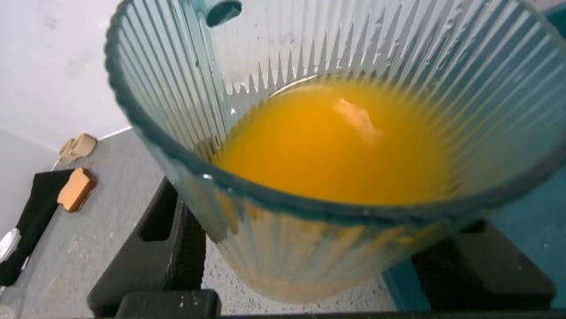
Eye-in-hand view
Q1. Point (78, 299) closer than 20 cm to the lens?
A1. No.

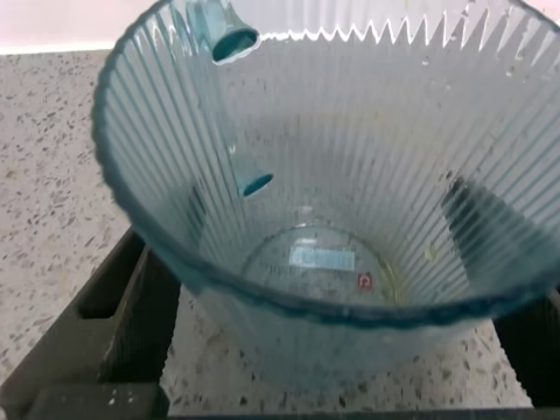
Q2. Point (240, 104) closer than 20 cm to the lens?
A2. Yes.

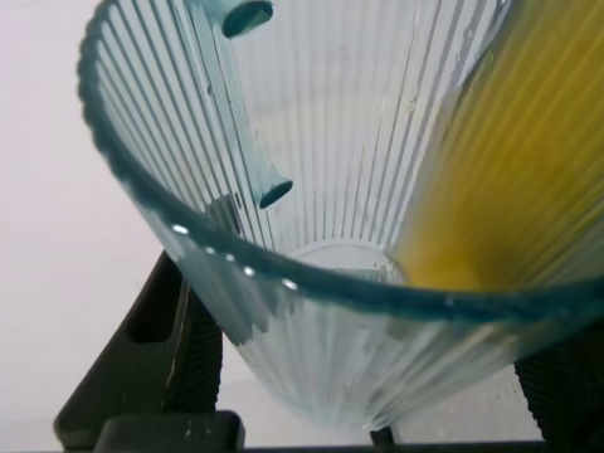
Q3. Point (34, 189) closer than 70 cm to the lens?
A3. Yes.

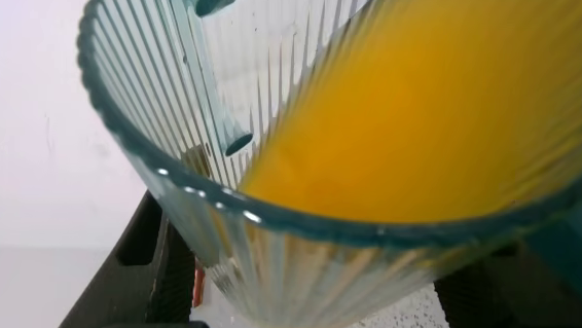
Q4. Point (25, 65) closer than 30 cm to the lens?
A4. No.

